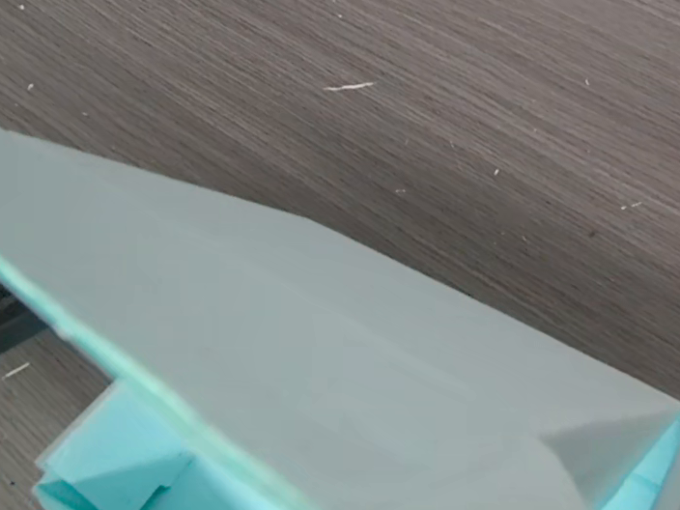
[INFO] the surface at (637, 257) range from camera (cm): 25
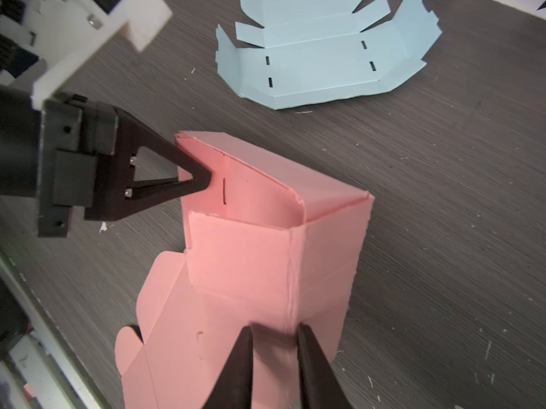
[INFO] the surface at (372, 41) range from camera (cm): 33
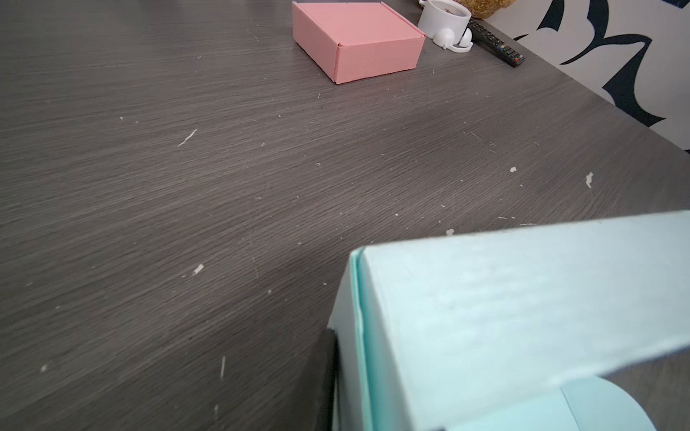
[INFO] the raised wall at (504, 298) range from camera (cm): 6
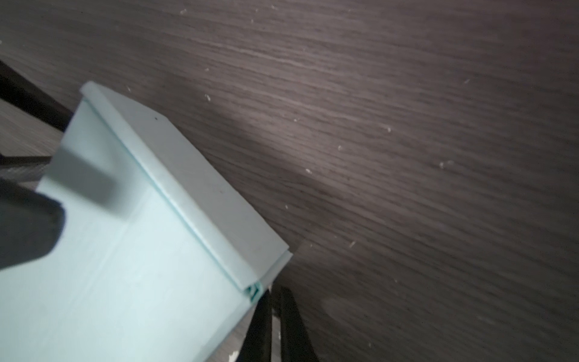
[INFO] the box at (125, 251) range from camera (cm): 7
